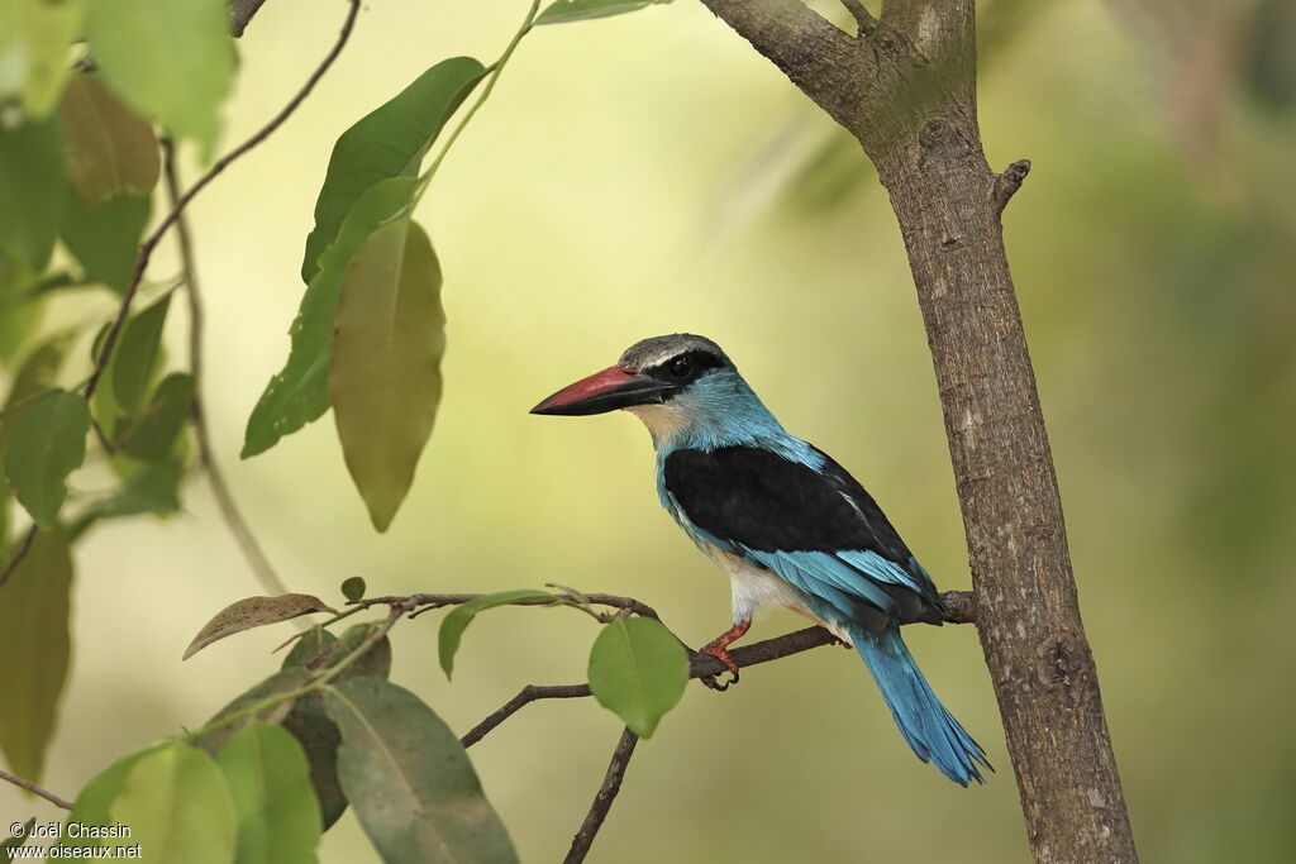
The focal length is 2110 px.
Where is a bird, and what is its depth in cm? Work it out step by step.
Pixel: (780, 524)
Edge pixels: (625, 353), (990, 768)
Apparent size = √((990 − 625)² + (768 − 353)²) = 553 px
Actual size ≈ 18.5 cm
Depth = focal length × actual size ÷ apparent size = 2110 × 18.5 ÷ 553 = 70.6 cm
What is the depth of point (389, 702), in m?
0.491
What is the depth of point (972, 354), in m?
0.539
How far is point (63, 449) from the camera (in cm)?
56.4
